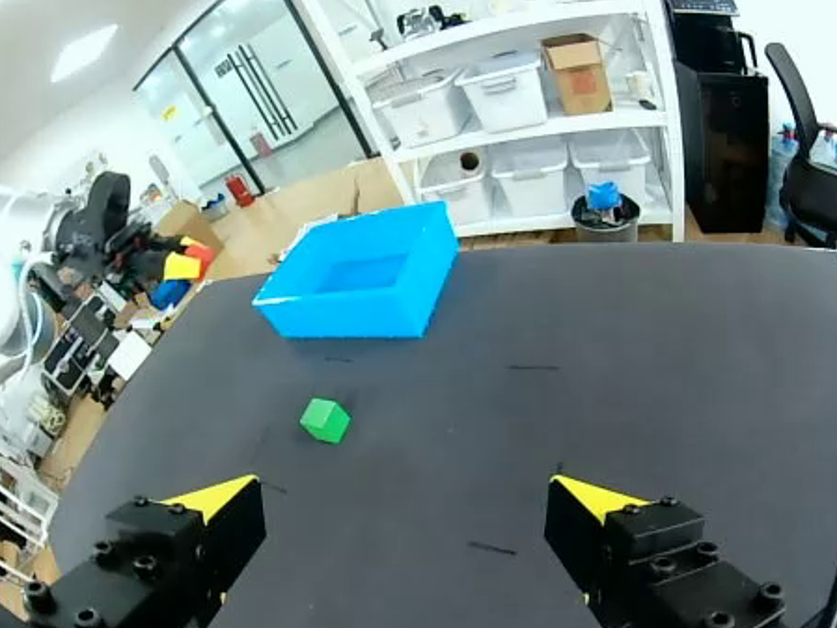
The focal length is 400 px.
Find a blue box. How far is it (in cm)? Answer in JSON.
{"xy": [366, 274], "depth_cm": 54.3}
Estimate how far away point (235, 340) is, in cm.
57.1
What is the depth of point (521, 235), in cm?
162.9
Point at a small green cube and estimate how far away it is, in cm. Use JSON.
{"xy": [325, 418], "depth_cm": 35.2}
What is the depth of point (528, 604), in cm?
20.8
